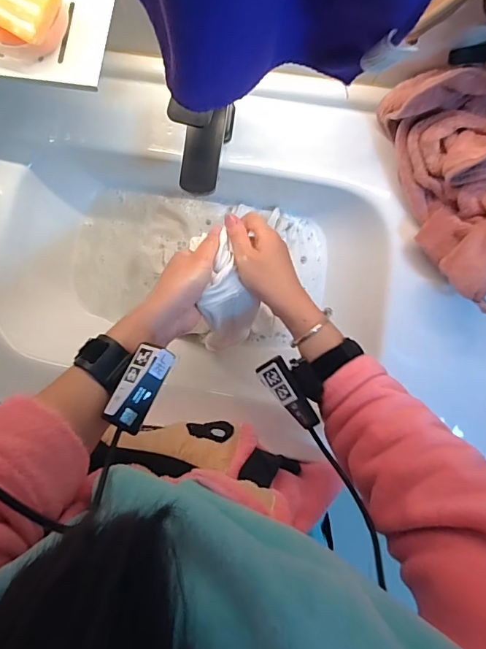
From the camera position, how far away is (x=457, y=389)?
22.42 inches

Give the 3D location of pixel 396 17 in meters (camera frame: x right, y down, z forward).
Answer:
(0.076, -0.153, 0.198)

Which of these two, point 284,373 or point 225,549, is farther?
point 284,373

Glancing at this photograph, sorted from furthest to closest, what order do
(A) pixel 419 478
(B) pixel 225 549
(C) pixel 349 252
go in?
1. (C) pixel 349 252
2. (A) pixel 419 478
3. (B) pixel 225 549

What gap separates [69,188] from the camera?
58.5cm

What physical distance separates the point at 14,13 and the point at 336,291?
0.51 m

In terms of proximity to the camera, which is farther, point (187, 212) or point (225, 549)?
point (187, 212)

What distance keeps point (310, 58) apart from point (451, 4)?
0.19 metres

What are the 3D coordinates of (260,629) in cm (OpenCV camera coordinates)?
(0.6, 13.1, 20.6)

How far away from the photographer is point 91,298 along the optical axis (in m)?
0.62

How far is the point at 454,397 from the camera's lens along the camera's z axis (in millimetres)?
570

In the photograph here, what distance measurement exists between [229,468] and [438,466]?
18.0 cm

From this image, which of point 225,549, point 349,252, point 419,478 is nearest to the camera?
point 225,549

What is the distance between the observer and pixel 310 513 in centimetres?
44.4

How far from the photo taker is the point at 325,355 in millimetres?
412

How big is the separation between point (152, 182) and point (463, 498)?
21.28 inches

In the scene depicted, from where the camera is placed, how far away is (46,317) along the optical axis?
58.3 cm

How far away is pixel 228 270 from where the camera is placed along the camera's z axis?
17.70 inches

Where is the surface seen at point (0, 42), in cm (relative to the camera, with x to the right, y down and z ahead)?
(-25.8, -30.0, 39.0)

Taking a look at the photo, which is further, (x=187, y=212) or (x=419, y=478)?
(x=187, y=212)

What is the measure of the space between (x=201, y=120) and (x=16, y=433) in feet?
1.00

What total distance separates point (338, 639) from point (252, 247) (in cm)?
32.7

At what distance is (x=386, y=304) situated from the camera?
1.864 ft
